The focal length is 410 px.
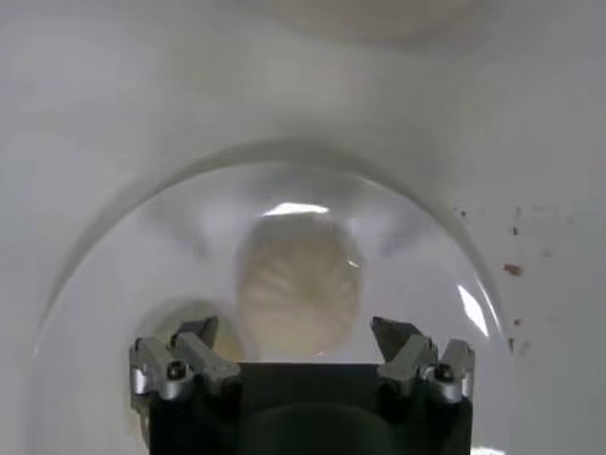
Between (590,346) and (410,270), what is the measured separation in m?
0.152

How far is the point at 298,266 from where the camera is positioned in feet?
0.857

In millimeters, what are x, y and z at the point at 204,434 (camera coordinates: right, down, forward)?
(-32, 66, 126)

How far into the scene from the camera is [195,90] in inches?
10.24

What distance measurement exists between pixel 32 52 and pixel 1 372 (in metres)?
0.198

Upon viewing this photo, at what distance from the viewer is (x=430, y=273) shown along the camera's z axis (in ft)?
0.917

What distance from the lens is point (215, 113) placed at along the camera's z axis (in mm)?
262

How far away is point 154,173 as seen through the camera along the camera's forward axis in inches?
9.94

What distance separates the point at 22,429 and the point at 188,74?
24.1cm

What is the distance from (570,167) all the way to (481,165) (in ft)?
0.236

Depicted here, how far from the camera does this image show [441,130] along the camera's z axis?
0.292 meters

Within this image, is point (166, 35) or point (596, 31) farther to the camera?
point (596, 31)

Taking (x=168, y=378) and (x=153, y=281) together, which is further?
(x=153, y=281)

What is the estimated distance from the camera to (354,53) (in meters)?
0.282

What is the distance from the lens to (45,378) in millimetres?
232

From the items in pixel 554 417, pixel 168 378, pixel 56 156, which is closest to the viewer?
pixel 168 378

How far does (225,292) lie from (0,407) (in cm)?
15.0

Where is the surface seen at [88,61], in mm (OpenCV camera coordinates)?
(-137, -106, 248)

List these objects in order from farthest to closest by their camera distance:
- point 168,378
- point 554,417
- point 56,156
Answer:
point 554,417, point 56,156, point 168,378

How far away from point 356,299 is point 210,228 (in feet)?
0.346

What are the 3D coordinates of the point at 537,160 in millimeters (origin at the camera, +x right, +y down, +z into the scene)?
(171, -49, 305)

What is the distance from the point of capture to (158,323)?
0.803 ft

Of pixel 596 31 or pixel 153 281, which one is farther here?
pixel 596 31
